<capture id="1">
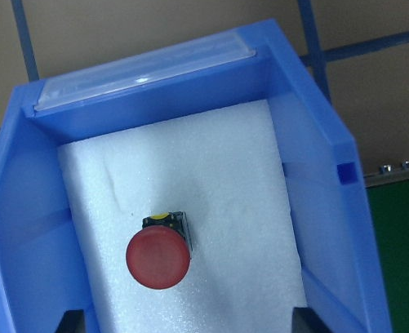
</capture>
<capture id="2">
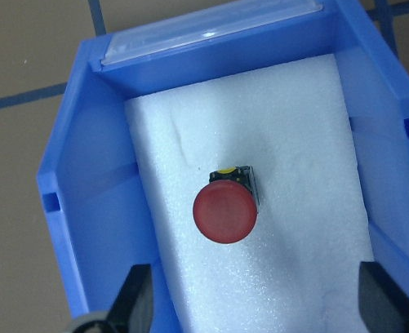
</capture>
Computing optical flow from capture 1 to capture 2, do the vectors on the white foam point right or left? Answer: right
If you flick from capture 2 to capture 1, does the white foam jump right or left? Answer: left
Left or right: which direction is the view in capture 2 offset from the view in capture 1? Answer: left
